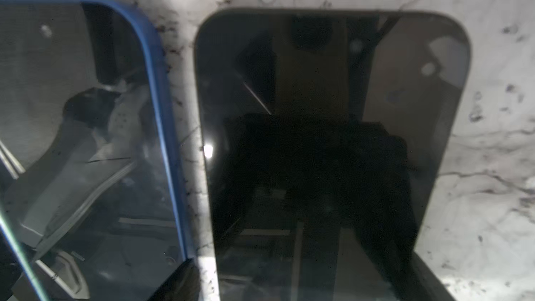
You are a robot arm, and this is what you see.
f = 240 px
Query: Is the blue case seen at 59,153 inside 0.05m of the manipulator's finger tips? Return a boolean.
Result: false
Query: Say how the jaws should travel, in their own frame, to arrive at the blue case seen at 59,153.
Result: left 0.072m, then up 0.047m, then forward 0.007m
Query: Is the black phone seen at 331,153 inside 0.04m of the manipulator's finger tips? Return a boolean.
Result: false
